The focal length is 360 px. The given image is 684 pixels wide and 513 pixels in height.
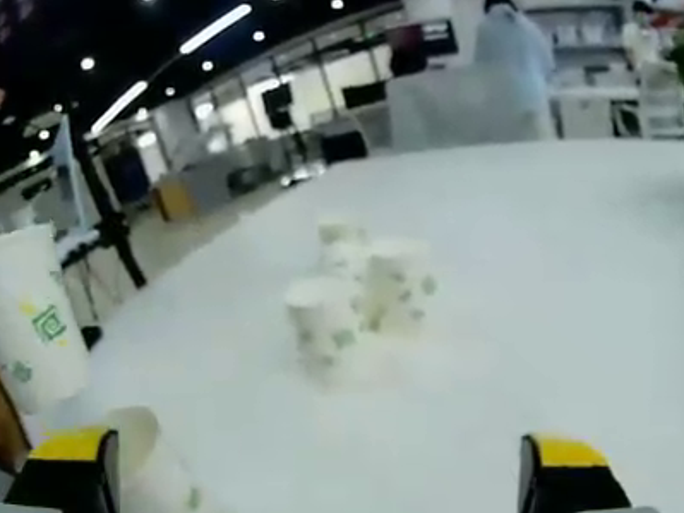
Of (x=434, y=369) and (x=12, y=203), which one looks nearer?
(x=434, y=369)

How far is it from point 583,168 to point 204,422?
789mm

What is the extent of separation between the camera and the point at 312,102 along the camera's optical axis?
16.826 ft

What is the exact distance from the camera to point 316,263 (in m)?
0.540

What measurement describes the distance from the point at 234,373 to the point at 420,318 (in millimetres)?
192

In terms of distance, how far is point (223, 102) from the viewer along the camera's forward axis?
16.937 ft

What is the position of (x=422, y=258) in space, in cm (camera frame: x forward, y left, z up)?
(31.3, -7.0, -0.1)

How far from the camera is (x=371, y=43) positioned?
4.843m

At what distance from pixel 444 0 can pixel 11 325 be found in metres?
5.437

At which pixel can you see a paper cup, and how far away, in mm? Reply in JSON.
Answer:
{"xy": [23, 314], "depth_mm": 113}

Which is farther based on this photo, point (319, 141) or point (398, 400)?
point (319, 141)

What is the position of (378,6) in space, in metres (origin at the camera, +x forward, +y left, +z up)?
(4.536, -0.609, 3.777)

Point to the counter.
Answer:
(640,340)

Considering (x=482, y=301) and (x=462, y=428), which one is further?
(x=482, y=301)

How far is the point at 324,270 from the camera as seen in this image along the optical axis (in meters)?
0.374

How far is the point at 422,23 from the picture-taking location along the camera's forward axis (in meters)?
2.563

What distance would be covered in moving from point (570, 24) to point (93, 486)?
5.222 m

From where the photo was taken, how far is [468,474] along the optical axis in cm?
18.4

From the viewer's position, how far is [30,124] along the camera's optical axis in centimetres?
372.6

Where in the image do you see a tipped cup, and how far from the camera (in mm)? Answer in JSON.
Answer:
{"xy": [156, 481], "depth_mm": 152}
